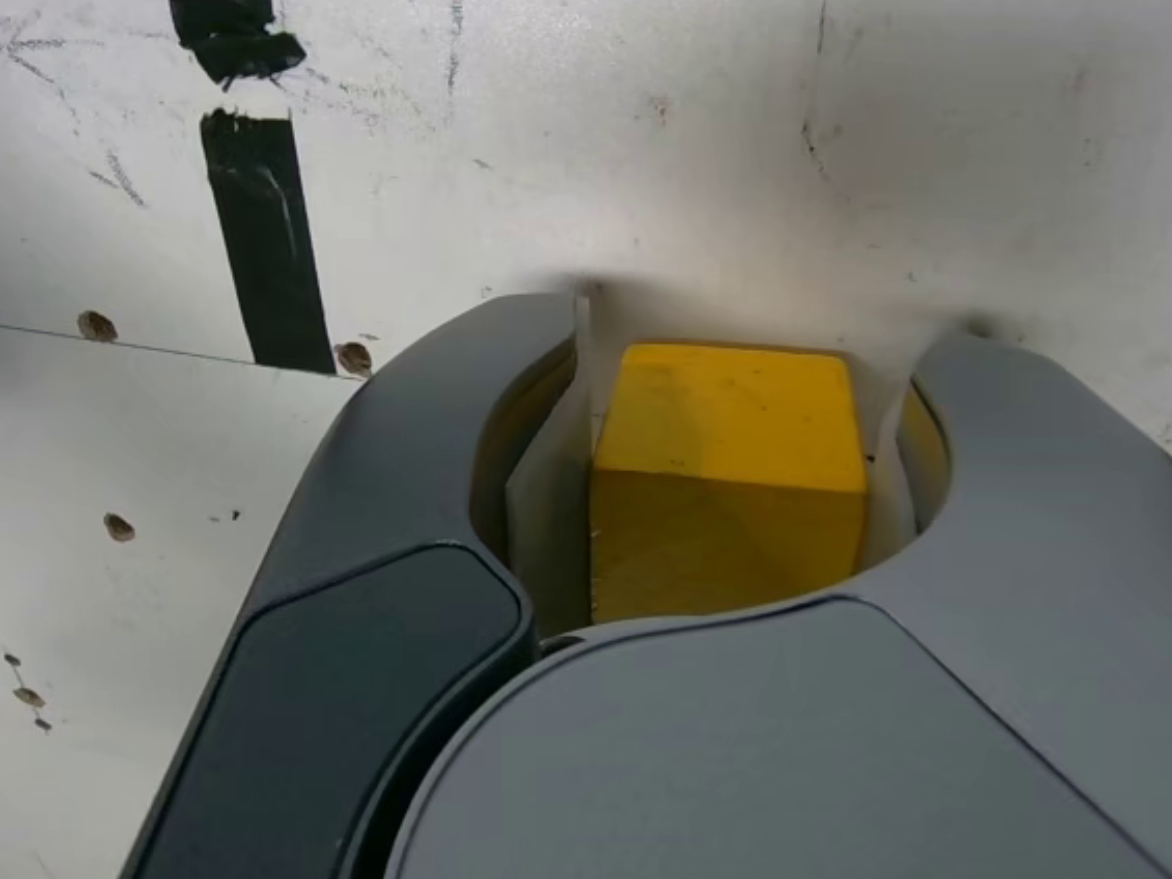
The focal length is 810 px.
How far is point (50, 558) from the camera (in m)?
0.23
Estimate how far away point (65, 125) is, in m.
0.15
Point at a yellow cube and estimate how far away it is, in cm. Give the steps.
Pixel: (727, 467)
Edges: (591, 483), (865, 476)
Span in the image = √((865 - 591)² + (483 - 476)²) = 274 px
Real span ≈ 3.8 cm
Distance from the camera = focal length × real span / span in the image = 810 × 3.8 / 274 = 11.2 cm
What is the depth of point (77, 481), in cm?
21.2
